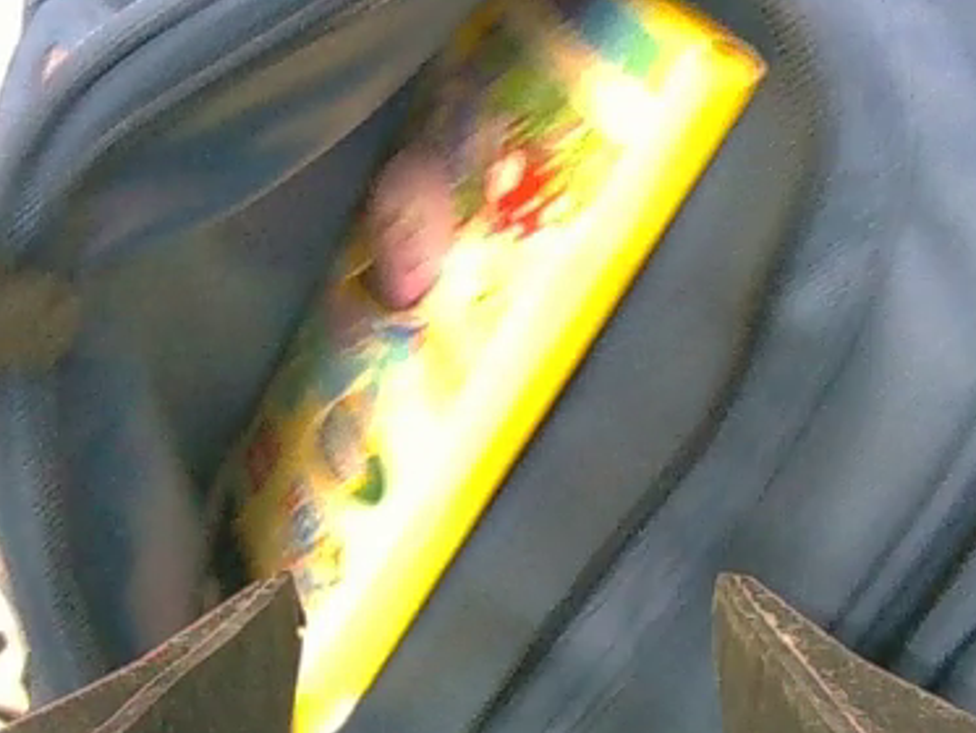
[request] Is the bag seen at (938, 373) left or right of the gripper, and by how much?
[reply] right 2.8in
[request] how far till the fingertips are even with the bag seen at (938, 373)
[reply] 1.6in
[request] Along the viewing direction, how far away is the yellow booklet seen at (576, 108)?
[reply] 7.7in
[request] quick check: the yellow booklet seen at (576, 108) left or right of the tool tip
[reply] right
